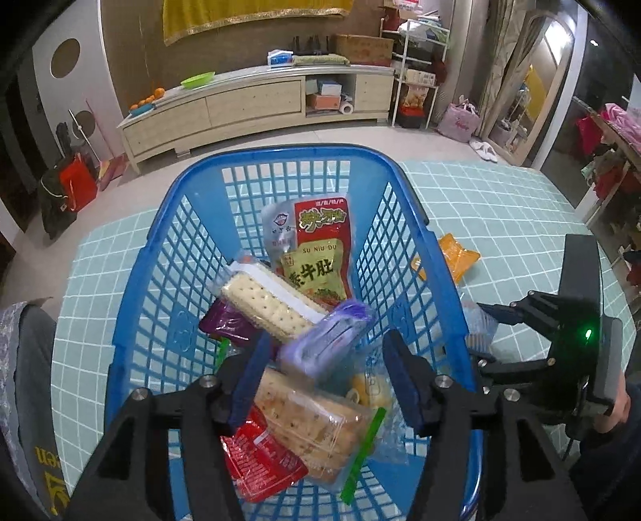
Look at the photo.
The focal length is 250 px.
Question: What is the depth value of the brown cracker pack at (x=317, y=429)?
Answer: The depth is 11.8 cm.

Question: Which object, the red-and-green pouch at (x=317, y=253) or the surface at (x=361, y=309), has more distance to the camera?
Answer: It would be the red-and-green pouch at (x=317, y=253).

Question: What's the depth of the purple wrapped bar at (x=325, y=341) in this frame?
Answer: About 13.9 cm.

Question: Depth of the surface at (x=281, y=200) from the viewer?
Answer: Looks like 21.4 cm.

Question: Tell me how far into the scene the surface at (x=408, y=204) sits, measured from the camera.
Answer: That's 14.6 cm.

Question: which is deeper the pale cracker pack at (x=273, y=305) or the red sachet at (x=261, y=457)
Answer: My answer is the pale cracker pack.

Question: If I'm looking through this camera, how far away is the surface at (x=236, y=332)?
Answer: Estimated at 17.5 cm.

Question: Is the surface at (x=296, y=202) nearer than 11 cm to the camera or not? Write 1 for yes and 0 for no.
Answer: 0

